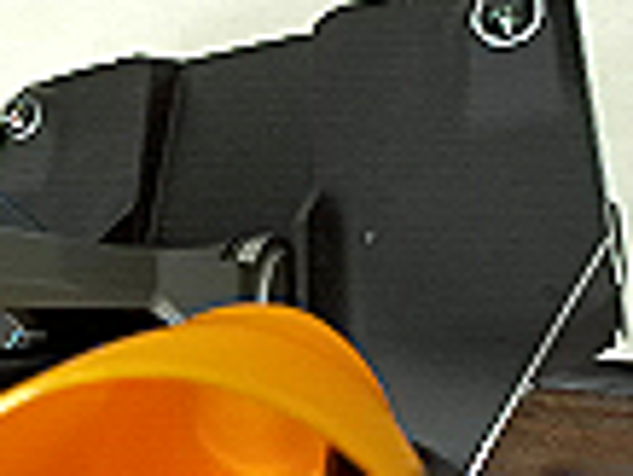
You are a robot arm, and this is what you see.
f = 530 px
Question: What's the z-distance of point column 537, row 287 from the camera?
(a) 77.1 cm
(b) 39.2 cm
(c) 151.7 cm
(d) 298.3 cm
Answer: b

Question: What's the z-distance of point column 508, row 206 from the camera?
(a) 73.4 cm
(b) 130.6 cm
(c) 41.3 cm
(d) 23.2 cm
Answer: c

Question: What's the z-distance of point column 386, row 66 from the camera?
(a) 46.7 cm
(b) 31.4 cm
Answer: a

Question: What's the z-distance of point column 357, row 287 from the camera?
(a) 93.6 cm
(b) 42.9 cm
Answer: b

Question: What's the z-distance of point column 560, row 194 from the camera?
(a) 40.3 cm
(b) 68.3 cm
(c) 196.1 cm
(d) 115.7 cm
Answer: a

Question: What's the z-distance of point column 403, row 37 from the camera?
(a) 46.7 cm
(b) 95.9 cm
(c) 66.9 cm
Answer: a

